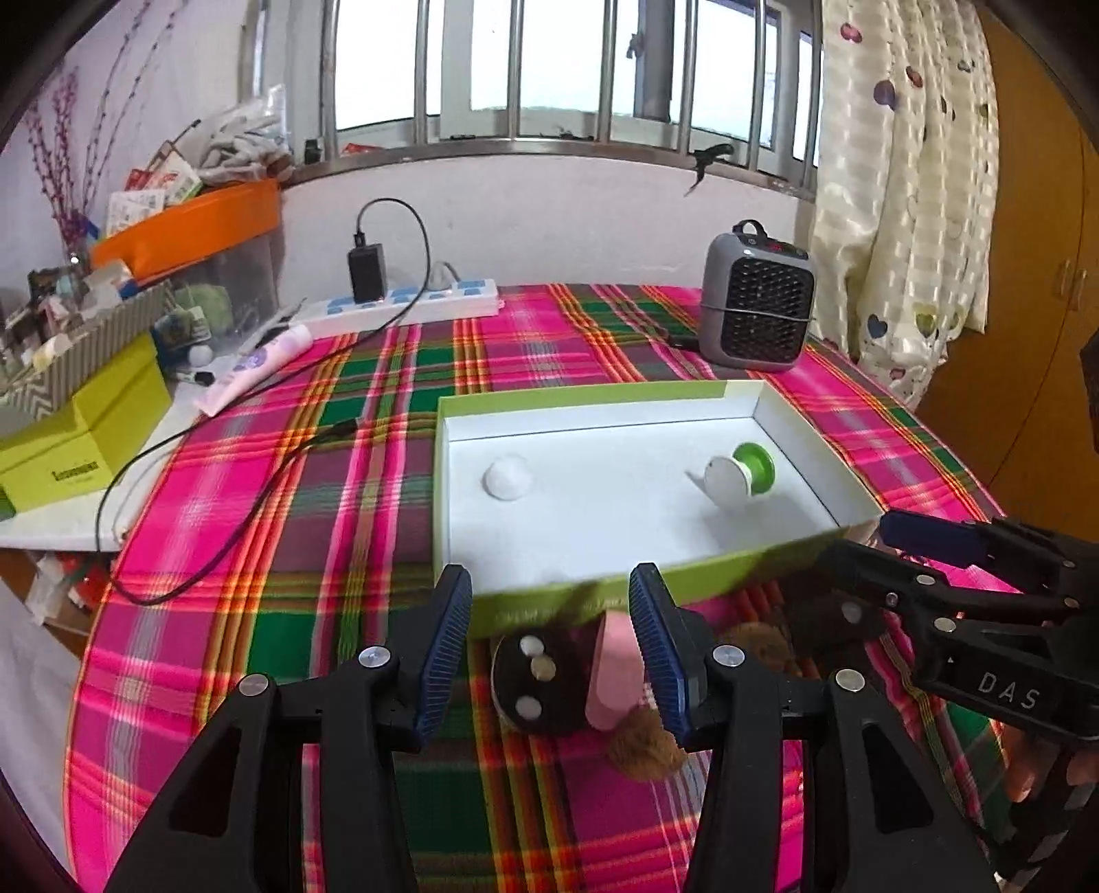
Given the location of the white ball at 509,479, what camera-frame translation (left/right, up/down, forward/back) would bring the tube at 265,360 to it? Measure in millimetres. A rough figure will do. -> Right 259 mm / down 111 mm / back 116 mm.
Is a gripper opening of 10 mm wide enough to fit around the white ball? -> No.
